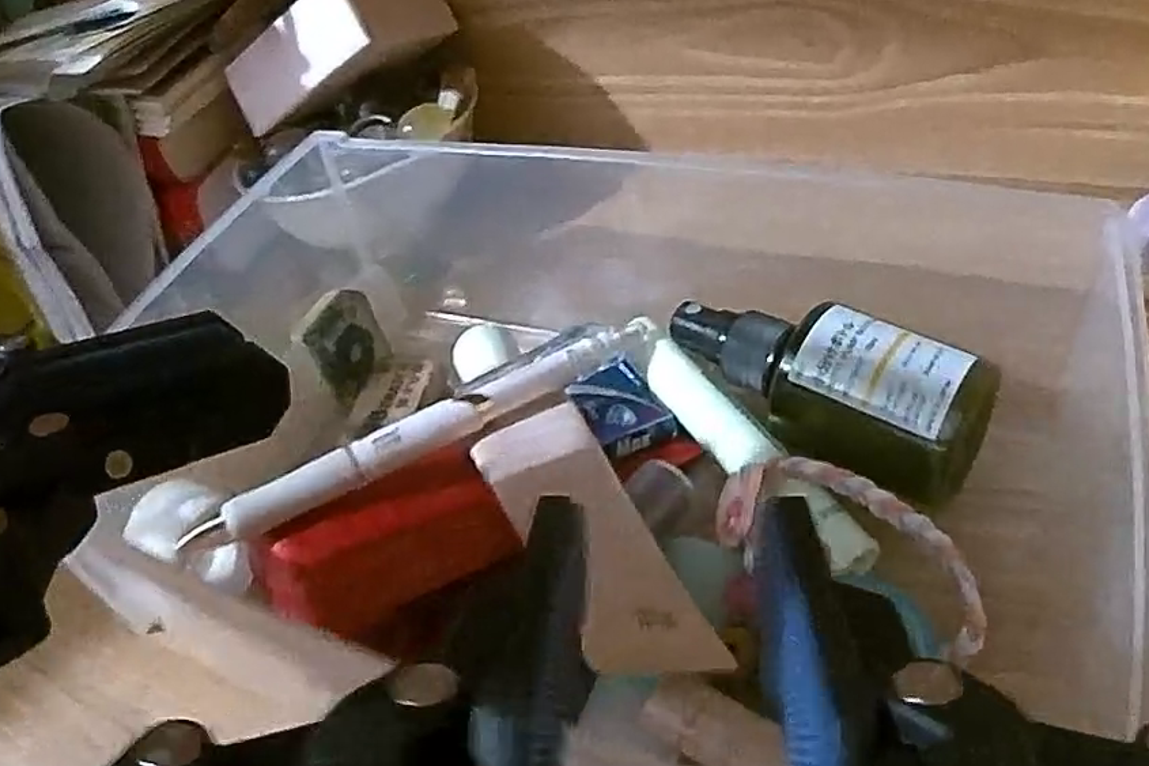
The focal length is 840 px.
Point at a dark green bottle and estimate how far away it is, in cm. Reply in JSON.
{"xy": [864, 393], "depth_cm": 20.2}
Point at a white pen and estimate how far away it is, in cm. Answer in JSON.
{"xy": [501, 393], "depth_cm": 22.9}
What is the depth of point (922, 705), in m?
0.08
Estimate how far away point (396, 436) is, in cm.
21.3
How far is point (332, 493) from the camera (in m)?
0.20
